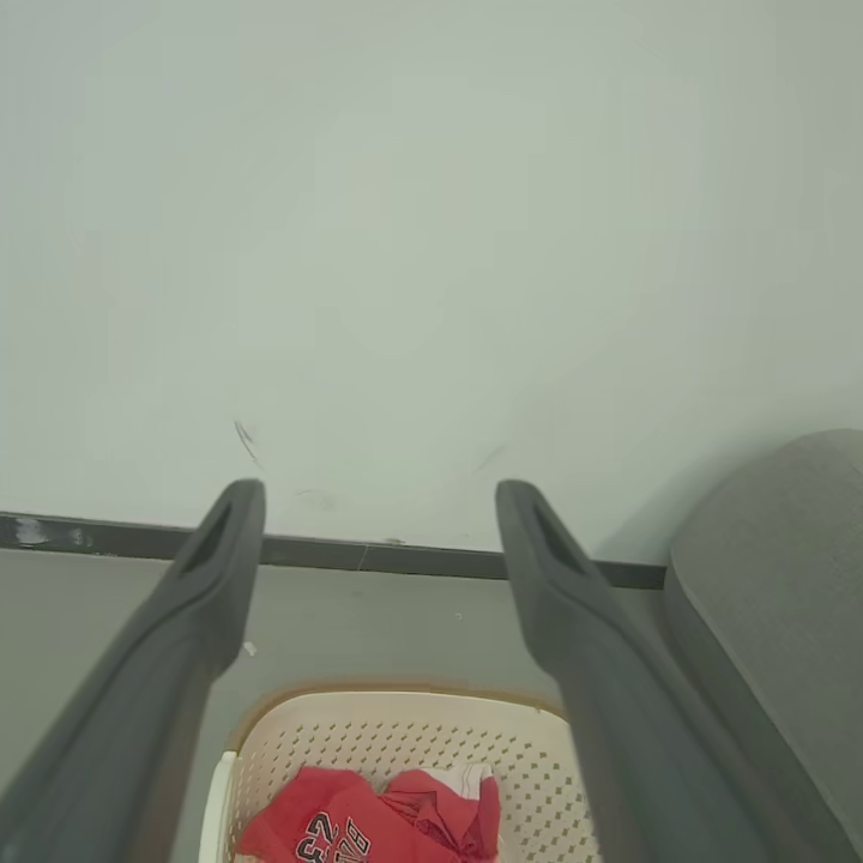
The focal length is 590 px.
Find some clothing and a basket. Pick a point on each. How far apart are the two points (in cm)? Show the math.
Clothing: pixel (325, 822), depth ~ 44.6 cm
Basket: pixel (378, 735), depth ~ 45.7 cm
Gap across the image ~ 7.4 cm
Depth gap = 45.7 - 44.6 = 1.1 cm
Total distance = sqrt(gap across the image**2 + depth gap**2) = sqrt(7.4**2 + 1.1**2) = 7.5 cm
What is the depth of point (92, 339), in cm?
49.6
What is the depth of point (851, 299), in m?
0.577
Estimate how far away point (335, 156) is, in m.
0.435
